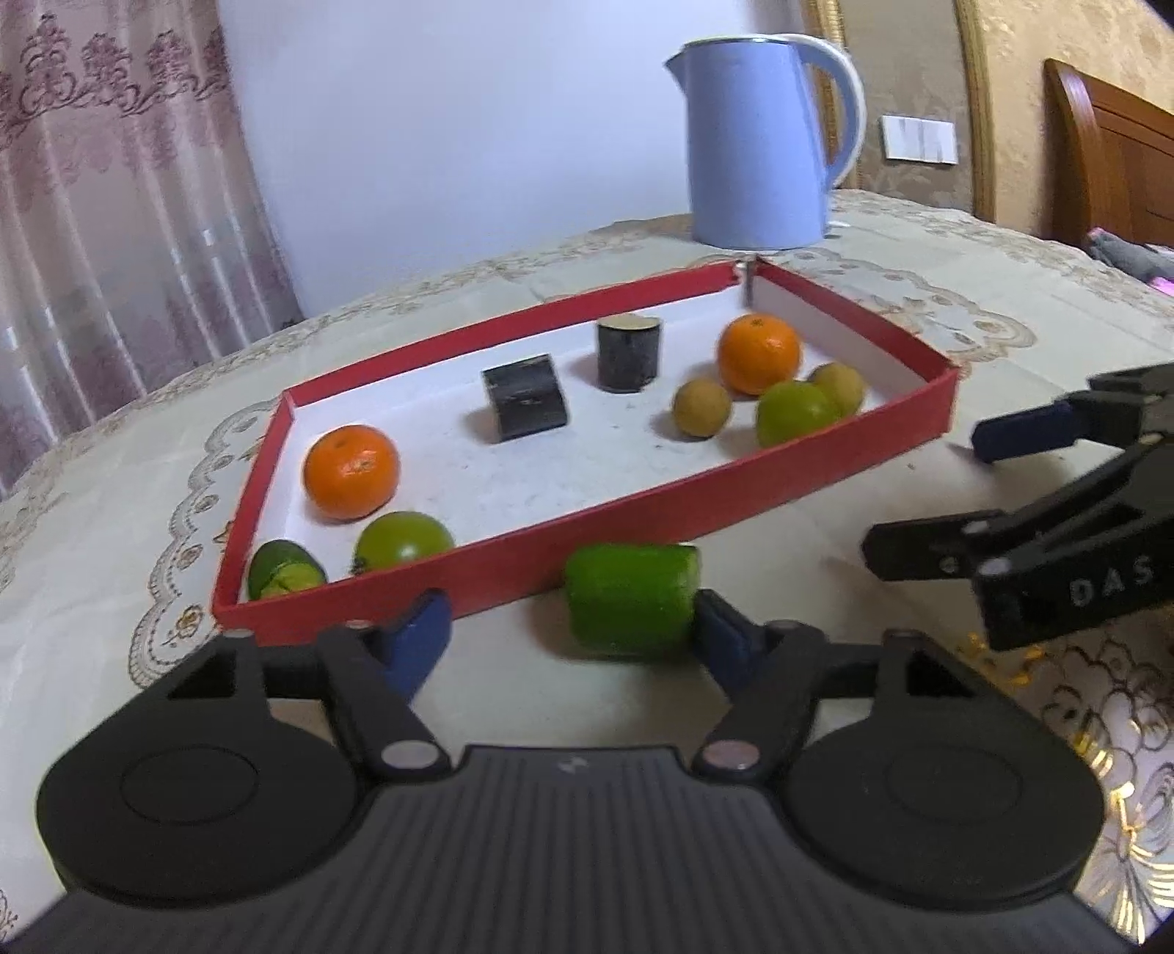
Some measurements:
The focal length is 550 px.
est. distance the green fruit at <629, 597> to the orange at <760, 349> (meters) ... 0.156
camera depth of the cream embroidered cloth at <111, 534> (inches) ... 10.5
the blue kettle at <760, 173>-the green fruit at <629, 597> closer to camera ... green fruit
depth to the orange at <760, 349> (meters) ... 0.246
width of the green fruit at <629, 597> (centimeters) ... 3.4
